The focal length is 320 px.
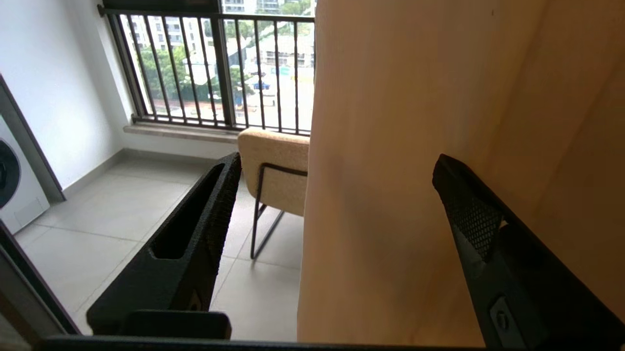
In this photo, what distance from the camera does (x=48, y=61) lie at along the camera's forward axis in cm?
188.5

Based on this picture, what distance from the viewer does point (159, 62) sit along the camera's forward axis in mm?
2185

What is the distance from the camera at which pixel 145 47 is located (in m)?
2.14

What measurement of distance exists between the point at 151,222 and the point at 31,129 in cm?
89.0

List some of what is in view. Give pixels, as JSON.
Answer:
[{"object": "curtains", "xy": [414, 171]}]

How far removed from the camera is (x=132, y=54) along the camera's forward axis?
2181mm

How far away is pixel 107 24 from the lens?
6.822 feet

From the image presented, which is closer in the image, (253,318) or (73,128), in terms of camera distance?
(253,318)

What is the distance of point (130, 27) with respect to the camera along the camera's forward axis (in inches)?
81.71

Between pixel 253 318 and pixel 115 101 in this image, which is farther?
pixel 115 101

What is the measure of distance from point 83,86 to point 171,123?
0.59 metres

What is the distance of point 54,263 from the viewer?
5.455 ft

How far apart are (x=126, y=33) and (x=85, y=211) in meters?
1.21

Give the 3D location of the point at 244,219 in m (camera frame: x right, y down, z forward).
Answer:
(-0.435, 0.259, 1.971)

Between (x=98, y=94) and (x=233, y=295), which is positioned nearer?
(x=233, y=295)

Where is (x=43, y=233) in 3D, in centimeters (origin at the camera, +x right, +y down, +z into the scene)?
(-158.9, 32.3, 183.2)

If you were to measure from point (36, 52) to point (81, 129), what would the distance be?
1.714 ft

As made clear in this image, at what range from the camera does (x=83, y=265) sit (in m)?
1.66
